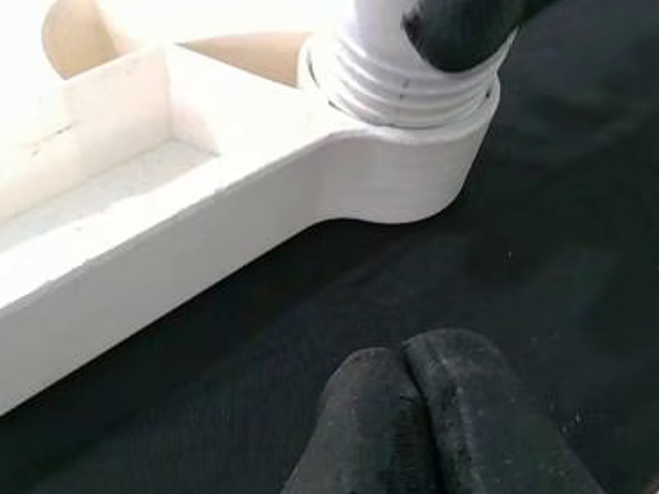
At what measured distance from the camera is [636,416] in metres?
0.23

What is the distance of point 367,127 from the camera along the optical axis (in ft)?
0.75

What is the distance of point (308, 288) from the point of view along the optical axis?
24.7cm

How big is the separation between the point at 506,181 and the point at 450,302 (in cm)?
6.4

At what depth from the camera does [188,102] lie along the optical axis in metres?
0.27

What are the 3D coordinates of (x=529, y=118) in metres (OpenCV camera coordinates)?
(0.085, -0.054, 0.307)

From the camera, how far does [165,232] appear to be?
206 millimetres

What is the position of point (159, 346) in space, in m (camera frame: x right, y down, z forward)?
(-0.053, 0.032, 0.229)

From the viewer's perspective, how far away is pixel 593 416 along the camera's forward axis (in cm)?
22.5

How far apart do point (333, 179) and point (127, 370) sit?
0.09 meters

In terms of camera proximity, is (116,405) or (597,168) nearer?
(116,405)

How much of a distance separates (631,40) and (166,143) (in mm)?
226

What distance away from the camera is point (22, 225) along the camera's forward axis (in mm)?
254

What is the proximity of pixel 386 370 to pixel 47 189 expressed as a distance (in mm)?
206

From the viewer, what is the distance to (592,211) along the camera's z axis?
0.912ft

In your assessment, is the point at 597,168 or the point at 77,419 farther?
the point at 597,168

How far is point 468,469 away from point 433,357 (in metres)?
0.02

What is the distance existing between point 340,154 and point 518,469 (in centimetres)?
17.9

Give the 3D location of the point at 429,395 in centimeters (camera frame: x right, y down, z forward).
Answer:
(1.1, 1.6, 7.9)

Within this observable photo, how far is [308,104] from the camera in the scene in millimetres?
233

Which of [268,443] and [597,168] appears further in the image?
[597,168]
